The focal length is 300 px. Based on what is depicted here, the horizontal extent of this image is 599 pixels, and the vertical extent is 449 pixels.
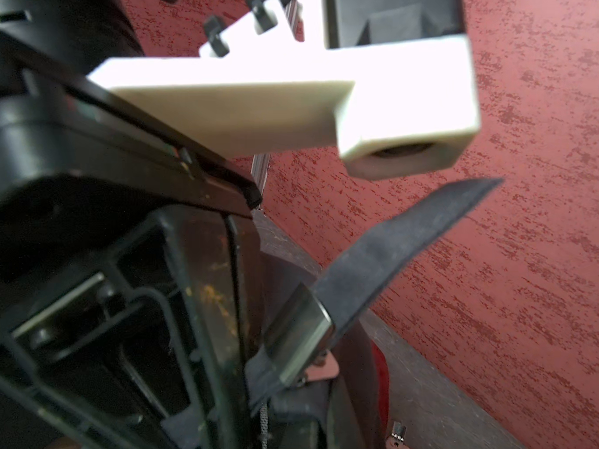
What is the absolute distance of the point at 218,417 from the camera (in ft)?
0.245

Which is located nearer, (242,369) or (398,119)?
(398,119)

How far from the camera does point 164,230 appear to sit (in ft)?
0.227

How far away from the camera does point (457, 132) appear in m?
0.060

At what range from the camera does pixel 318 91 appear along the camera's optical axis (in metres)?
0.068

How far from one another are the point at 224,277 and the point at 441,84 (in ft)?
0.224

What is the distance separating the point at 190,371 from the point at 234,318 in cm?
1.6

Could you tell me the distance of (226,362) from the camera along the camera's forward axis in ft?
0.250

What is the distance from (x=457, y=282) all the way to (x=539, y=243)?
5.64 inches

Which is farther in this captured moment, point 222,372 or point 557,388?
point 557,388

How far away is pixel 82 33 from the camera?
0.321 ft

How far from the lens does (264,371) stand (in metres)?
0.081

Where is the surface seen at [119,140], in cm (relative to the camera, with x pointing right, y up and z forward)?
(-3.8, 1.7, 6.6)

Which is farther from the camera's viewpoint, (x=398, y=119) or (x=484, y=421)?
(x=484, y=421)

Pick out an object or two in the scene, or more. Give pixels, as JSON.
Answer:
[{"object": "metal buckle", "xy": [300, 337]}]

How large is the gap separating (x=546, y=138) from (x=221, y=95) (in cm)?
49.8

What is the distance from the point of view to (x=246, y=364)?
84 millimetres

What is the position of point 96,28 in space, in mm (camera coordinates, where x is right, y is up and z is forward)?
(-66, 60, 104)
